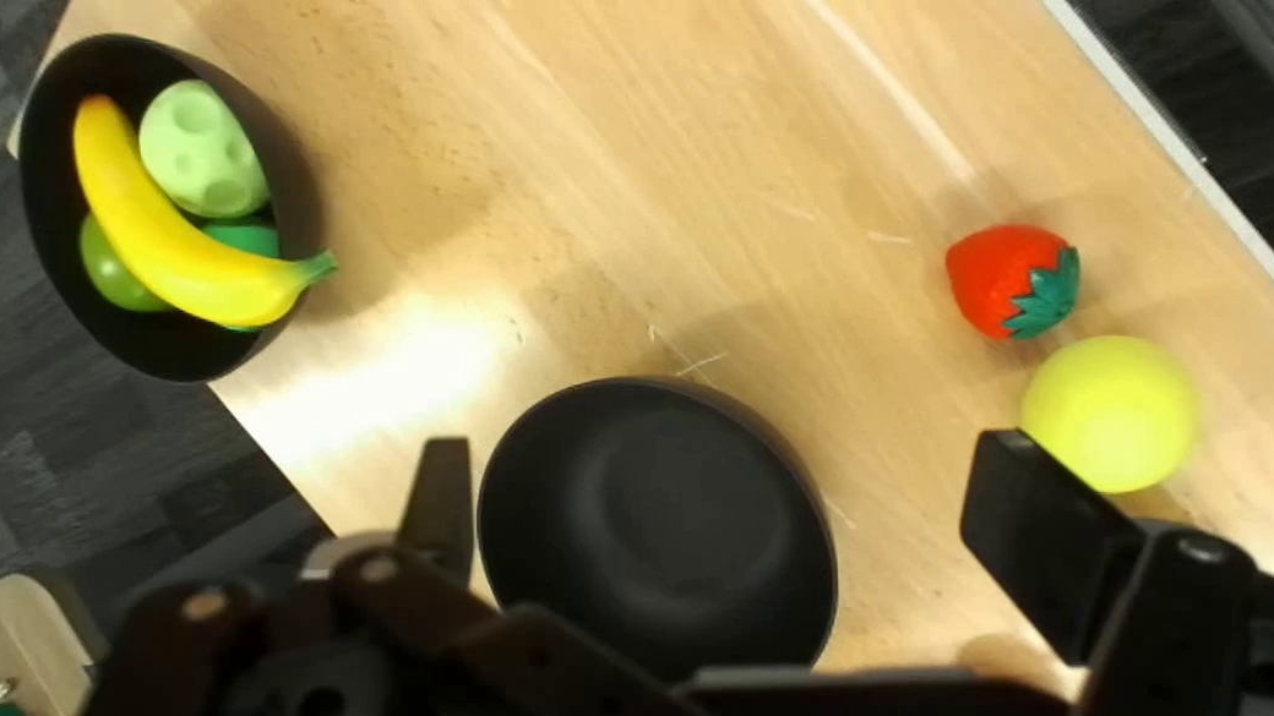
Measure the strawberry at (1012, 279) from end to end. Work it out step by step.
Physical size ≈ 4.2 cm
Edges: (1012, 224), (1012, 339)
Size in the image = 339 - 224 = 115 px
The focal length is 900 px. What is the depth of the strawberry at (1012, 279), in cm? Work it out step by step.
Distance from the camera = focal length · physical size / size in the image = 900 · 4.2 / 115 = 32.9 cm
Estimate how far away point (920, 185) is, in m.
0.374
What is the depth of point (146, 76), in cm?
44.4
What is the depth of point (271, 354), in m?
0.541
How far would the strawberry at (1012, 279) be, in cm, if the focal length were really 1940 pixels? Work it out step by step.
Distance from the camera = focal length · physical size / size in the image = 1940 · 4.2 / 115 = 70.9 cm
